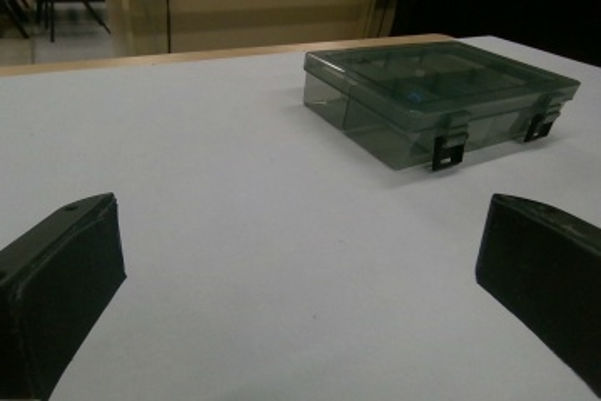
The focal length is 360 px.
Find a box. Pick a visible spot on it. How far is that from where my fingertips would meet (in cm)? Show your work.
Where the fingertips would meet: at (292, 206), depth ≈ 11.2 cm
Box: at (428, 101), depth ≈ 24.8 cm
Forward = object depth - fingertip depth = 24.8 - 11.2 = 13.6 cm
Right of the fingertips ≈ 10.6 cm
Down from the fingertips ≈ -7.0 cm
Total distance = sqrt(forward^2 + right^2 + down^2) = sqrt(13.6^2 + 10.6^2 + (-7.0)^2) = 18.6 cm
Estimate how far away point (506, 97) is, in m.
0.27
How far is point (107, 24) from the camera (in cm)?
304.7
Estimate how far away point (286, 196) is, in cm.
23.1
